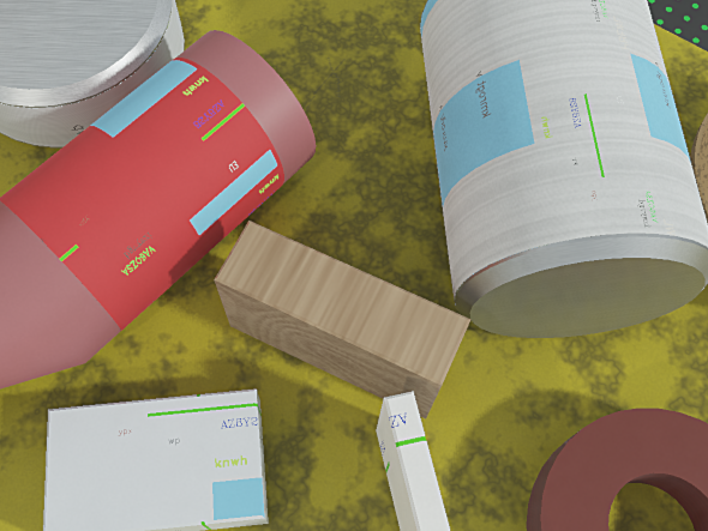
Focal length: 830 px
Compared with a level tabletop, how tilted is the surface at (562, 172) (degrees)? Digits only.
20
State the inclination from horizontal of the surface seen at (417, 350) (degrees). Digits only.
0
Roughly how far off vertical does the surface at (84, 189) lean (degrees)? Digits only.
87
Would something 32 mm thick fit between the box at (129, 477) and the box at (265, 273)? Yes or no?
No
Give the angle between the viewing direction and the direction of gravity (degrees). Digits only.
23
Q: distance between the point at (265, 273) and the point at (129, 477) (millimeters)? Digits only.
72
